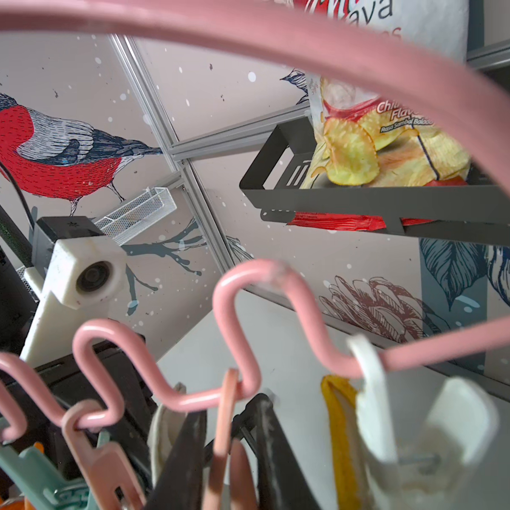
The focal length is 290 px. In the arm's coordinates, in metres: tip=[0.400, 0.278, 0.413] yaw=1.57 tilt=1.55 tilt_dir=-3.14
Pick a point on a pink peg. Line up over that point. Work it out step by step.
Pink peg: pixel (222, 436)
Going straight down, the gripper lands at: (229, 415)
Error right in the picture ≈ 0.002 m
Error up in the picture ≈ -0.014 m
Picture right, in the arm's axes = (cos(yaw), sin(yaw)) = (cos(1.57), sin(1.57)) = (0.001, 1.000)
Picture up, in the arm's axes = (-sin(yaw), cos(yaw)) = (-1.000, 0.001)
Move = error right × picture right + error up × picture up = 0.002 × (0.001, 1.000) + (-0.014) × (-1.000, 0.001) = (0.014, 0.002) m
Target = tip + move = (0.400, 0.278) + (0.014, 0.002) = (0.414, 0.280) m
Length of the move = √(0.014² + 0.002²) = 0.014 m
Lined up before the move (within 0.02 m)? 0.014 < 0.02, so yes
